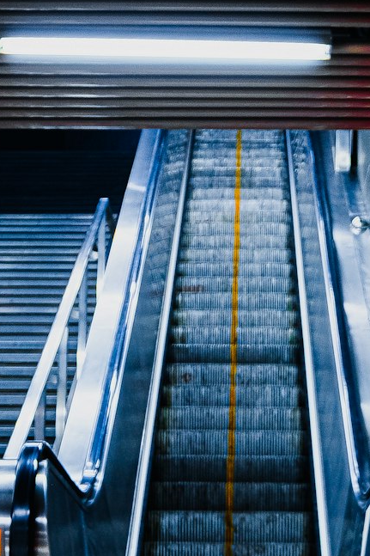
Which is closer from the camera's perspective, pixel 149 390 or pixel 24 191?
pixel 149 390

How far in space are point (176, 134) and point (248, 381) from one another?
18.3 ft

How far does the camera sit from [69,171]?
738 inches

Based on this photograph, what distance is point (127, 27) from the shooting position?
270 inches

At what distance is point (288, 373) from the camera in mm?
10321

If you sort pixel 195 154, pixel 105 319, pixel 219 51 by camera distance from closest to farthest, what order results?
pixel 219 51, pixel 105 319, pixel 195 154

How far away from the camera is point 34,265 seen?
40.9 ft

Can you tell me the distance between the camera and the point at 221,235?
42.5ft

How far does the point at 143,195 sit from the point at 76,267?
290cm

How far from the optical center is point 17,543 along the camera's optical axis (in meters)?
5.77

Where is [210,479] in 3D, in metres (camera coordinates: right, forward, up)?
(0.18, 9.03, -1.37)

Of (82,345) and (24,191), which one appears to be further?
(24,191)

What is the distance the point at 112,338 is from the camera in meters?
8.41

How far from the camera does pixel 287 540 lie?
8.33 meters

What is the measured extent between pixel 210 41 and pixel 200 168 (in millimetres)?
8137

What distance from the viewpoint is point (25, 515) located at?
5.81 m

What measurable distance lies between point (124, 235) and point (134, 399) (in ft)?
6.35

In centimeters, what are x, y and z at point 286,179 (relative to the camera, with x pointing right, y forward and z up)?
(111, 1476, 108)

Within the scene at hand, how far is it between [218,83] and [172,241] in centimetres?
522

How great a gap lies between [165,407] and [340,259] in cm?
193

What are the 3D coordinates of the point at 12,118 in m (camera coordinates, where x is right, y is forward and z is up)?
(-1.04, 8.12, 0.95)

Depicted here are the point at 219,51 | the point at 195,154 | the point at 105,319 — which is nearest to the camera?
the point at 219,51

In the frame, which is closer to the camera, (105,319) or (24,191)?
(105,319)
